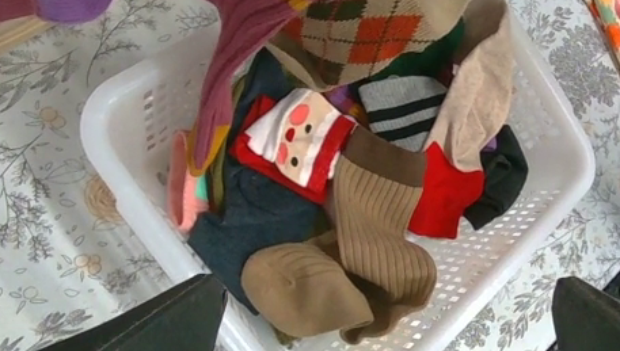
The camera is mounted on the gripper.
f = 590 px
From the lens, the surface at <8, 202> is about 42.3 cm away.
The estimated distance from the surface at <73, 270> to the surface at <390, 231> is 23.2 cm.
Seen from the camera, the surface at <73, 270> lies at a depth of 42.6 cm.
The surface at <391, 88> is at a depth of 49.2 cm.
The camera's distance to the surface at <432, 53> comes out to 49.8 cm.
